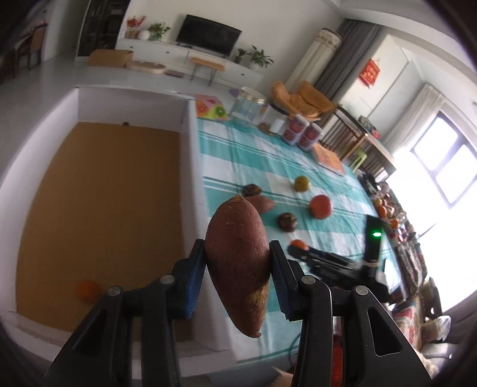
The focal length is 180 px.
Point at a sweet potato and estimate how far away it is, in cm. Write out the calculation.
Position in the image: (237, 251)
Edges: (208, 270), (270, 263)
Size in pixels = sqrt((270 - 208)^2 + (270 - 263)^2) = 62 px
True size ≈ 3.5 cm
Distance = focal length * true size / size in pixels = 180 * 3.5 / 62 = 10.2 cm
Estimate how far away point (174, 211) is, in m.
0.298
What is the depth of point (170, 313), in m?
0.057
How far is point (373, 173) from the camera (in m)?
2.717
